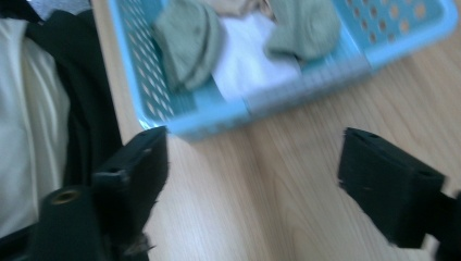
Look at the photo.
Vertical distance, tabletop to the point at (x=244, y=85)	0.025 meters
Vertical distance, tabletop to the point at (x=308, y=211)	0.000 meters
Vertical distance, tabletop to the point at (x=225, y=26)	0.025 meters
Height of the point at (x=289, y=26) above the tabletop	0.044 meters
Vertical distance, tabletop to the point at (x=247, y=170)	0.000 meters
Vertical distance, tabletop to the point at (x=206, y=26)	0.045 meters
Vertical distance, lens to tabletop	0.216 meters
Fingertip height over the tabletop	0.106 meters
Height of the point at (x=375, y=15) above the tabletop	0.038 meters
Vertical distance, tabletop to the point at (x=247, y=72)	0.025 meters
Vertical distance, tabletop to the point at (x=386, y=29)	0.039 meters
